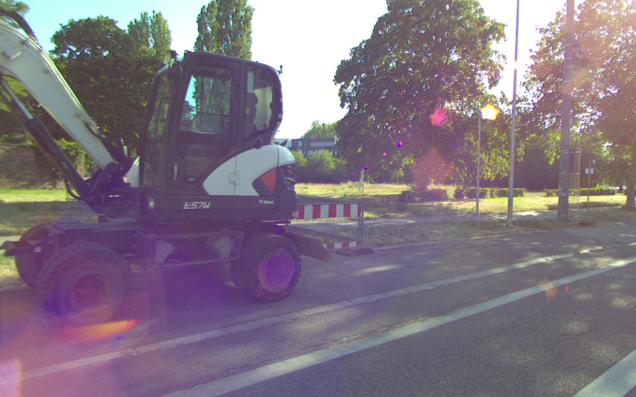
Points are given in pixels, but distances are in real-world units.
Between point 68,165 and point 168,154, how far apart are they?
1160 mm

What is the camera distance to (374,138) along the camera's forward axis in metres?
31.2

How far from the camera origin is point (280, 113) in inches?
228

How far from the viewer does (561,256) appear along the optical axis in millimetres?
9909

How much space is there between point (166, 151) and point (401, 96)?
25.7 meters

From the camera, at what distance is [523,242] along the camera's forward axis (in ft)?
38.2

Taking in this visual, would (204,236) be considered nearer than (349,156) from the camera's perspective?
Yes

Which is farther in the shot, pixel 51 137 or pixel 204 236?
pixel 204 236

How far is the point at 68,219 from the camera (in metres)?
5.36

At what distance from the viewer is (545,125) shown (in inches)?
1126

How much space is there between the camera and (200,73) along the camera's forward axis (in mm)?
5029

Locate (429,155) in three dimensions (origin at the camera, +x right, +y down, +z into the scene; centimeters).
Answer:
(673, -253, 2757)

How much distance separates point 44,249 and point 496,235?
1138 centimetres

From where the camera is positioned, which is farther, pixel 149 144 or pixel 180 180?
pixel 149 144

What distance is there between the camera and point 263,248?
5503 millimetres

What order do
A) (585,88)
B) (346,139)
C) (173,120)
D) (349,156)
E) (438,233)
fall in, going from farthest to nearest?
(346,139) > (349,156) > (585,88) > (438,233) > (173,120)

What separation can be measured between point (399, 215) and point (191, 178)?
13.7 meters

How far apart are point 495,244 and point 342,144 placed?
2361 cm

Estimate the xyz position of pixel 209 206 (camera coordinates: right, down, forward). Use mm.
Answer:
(-1242, 88, 5260)

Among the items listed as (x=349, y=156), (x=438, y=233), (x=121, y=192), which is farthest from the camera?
(x=349, y=156)

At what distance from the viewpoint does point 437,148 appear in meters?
27.8

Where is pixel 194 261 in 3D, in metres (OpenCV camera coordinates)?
(-1.85, 0.91, 6.93)

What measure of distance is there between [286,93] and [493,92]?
28.2m
